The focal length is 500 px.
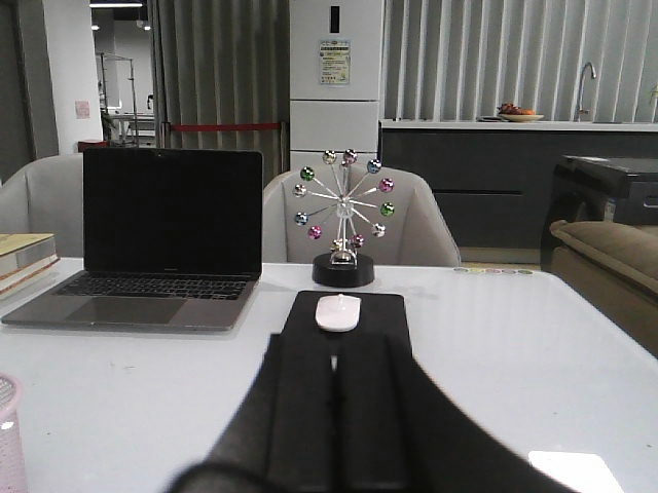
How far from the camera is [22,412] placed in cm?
47.8

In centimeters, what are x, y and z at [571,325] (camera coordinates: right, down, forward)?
(32.8, 12.1, 68.2)

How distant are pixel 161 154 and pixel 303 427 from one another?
80.0cm

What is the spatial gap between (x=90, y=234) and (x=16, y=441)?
22.11 inches

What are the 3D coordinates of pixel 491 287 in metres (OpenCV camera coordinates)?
(0.267, 0.084, 0.815)

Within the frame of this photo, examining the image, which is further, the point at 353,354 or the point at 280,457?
the point at 353,354

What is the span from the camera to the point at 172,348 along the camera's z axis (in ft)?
1.981

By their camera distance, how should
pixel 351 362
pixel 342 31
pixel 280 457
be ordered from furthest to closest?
pixel 342 31, pixel 351 362, pixel 280 457

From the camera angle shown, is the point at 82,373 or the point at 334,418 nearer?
the point at 334,418

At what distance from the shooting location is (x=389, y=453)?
0.267ft

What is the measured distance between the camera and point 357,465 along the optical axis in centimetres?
7.9

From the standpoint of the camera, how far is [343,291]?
793 mm

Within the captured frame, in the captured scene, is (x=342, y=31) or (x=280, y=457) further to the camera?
(x=342, y=31)

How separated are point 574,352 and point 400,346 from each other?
0.577 meters

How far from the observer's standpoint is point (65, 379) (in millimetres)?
535

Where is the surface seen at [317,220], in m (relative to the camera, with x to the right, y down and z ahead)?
(-0.018, -0.030, 1.064)

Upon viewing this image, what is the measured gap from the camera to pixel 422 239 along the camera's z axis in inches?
38.94

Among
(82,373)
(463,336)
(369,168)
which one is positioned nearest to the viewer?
(82,373)

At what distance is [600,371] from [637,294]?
0.782 metres

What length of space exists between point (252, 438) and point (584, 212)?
2.001 meters

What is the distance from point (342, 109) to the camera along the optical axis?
3.119 m

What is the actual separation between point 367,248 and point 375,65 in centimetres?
225.8

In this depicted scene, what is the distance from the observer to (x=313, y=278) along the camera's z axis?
843 millimetres
